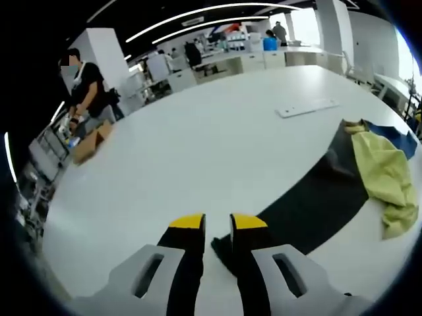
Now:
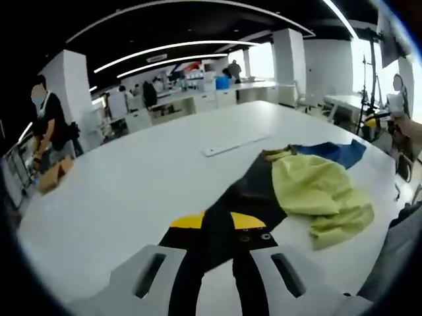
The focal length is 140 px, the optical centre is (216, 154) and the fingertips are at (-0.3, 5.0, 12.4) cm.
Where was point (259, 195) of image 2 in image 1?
[348, 171]
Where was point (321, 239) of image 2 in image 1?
[389, 229]
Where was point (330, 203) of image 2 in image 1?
[400, 194]
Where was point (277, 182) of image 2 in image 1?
[360, 159]
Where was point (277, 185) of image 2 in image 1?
[361, 163]
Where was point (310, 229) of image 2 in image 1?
[383, 217]
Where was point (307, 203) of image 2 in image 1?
[384, 188]
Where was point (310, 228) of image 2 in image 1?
[383, 216]
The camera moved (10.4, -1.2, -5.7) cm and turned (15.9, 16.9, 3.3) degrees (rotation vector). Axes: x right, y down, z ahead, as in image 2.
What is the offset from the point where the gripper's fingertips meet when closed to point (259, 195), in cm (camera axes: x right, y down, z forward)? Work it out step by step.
Same point in image 1: (348, 171)
Lens distortion: too large to triangulate
Depth by eye: about 29.3 cm
Right of the camera: about 9.5 cm
Down from the camera: about 9.1 cm
Offset = (right, down, depth) - fingertips = (9.5, 9.1, 29.3) - (-0.3, 5.0, 12.4) = (9.8, 4.1, 16.9) cm
Between the fingers? no
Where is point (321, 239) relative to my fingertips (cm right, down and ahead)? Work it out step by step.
Same point in image 1: (389, 229)
Lens distortion: too large to triangulate
Depth by eye: about 16.5 cm
Right of the camera: about 19.1 cm
Down from the camera: about 15.6 cm
Offset = (right, down, depth) - fingertips = (19.1, 15.6, 16.5) - (-0.3, 5.0, 12.4) = (19.4, 10.6, 4.1) cm
Between the fingers? no
